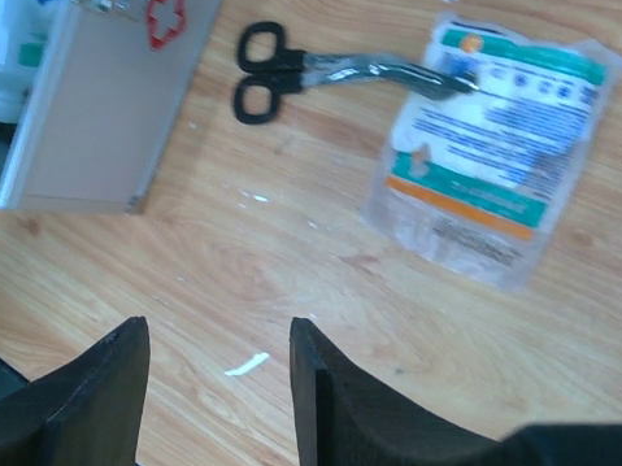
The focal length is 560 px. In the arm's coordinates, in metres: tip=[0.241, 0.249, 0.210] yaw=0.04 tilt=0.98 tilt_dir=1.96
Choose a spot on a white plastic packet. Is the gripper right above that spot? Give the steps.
White plastic packet: at (485, 153)
Going straight down, the gripper lands at: (383, 300)
Gap right in the image ≈ 0.055 m
Gap up in the image ≈ 0.077 m
Image right, in the arm's axes = (cos(yaw), sin(yaw)) = (cos(0.04), sin(0.04)) = (0.999, 0.040)
Image up, in the arm's axes = (-sin(yaw), cos(yaw)) = (-0.040, 0.999)
Move = gap right · image right + gap up · image up = 0.055 · (0.999, 0.040) + 0.077 · (-0.040, 0.999) = (0.052, 0.079) m
Target = tip + move = (0.241, 0.249) + (0.052, 0.079) = (0.293, 0.328) m
Distance to move = √(0.052² + 0.079²) = 0.095 m
Lined up (within 0.02 m)? 0.095 ≥ 0.02, so no
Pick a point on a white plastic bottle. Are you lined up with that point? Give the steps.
White plastic bottle: at (9, 26)
Going straight down, the gripper lands at: (383, 300)
Gap right in the image ≈ -0.234 m
Gap up in the image ≈ 0.182 m
Image right, in the arm's axes = (cos(yaw), sin(yaw)) = (cos(0.04), sin(0.04)) = (0.999, 0.040)
Image up, in the arm's axes = (-sin(yaw), cos(yaw)) = (-0.040, 0.999)
Move = gap right · image right + gap up · image up = -0.234 · (0.999, 0.040) + 0.182 · (-0.040, 0.999) = (-0.241, 0.172) m
Target = tip + move = (0.241, 0.249) + (-0.241, 0.172) = (0.000, 0.421) m
Distance to move = √((-0.241)² + 0.172²) = 0.296 m
Lined up (within 0.02 m)? 0.296 ≥ 0.02, so no
